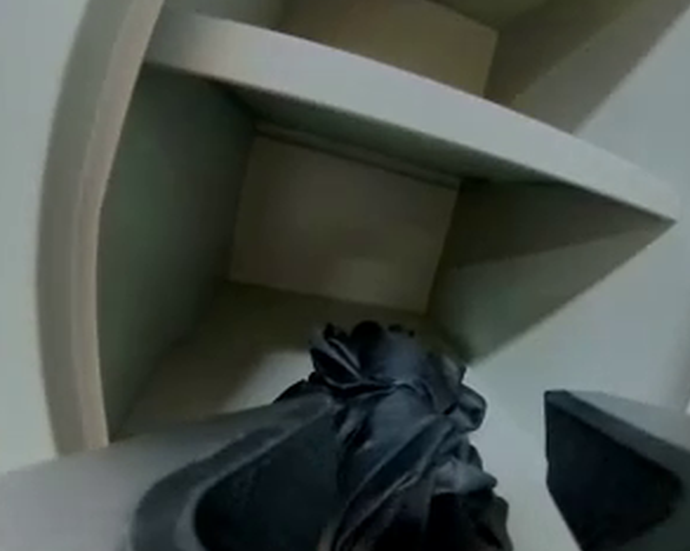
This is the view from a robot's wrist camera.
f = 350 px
(1) Is the pale grey shelf at (422, 111) or is the spot at (229, 133) the farther one from the camera?
Solution: The spot at (229, 133).
(2) Can you tell me which is farther away, the spot at (137, 408) or the spot at (526, 62)?
Solution: The spot at (526, 62).
(3) Could you work out the distance between the spot at (137, 408) and the spot at (354, 198)?
Solution: Approximately 33.7 centimetres.
(4) does the spot at (392, 231) sit closer to the lens than the spot at (592, 380) does
Answer yes or no.
Solution: No.
